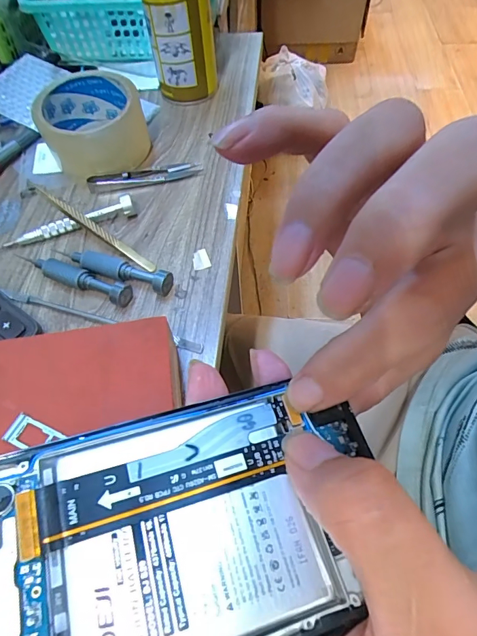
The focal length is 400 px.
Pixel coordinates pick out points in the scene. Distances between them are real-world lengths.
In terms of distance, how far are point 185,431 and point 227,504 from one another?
2.6 centimetres

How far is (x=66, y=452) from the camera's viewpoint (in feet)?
0.42

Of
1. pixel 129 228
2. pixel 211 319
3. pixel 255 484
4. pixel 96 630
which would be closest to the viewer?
pixel 96 630

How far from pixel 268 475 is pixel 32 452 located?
7.5 cm

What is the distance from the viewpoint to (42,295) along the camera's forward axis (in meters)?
0.31

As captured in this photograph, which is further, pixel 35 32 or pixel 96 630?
pixel 35 32

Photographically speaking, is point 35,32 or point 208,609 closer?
point 208,609

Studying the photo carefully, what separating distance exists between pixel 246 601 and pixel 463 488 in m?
0.24

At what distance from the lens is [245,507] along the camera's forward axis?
4.87 inches

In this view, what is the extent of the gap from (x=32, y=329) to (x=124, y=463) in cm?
19.7

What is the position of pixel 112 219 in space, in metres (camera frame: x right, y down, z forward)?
(-0.111, -0.087, 0.352)

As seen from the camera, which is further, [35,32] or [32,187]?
[35,32]

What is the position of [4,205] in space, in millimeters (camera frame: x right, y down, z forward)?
(-211, -101, 362)

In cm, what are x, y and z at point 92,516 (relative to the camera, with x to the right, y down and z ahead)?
(-4.2, 5.8, 11.7)

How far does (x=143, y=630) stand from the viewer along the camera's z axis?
10.6cm

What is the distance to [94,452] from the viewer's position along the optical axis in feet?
0.42

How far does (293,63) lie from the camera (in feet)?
4.86

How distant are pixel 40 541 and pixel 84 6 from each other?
0.55 meters

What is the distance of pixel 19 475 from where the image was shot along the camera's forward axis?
12.4 cm

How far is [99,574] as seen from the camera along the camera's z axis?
0.11 metres

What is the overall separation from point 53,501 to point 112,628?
0.121ft

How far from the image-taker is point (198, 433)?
13.4 cm

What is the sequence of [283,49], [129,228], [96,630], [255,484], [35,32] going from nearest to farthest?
[96,630]
[255,484]
[129,228]
[35,32]
[283,49]
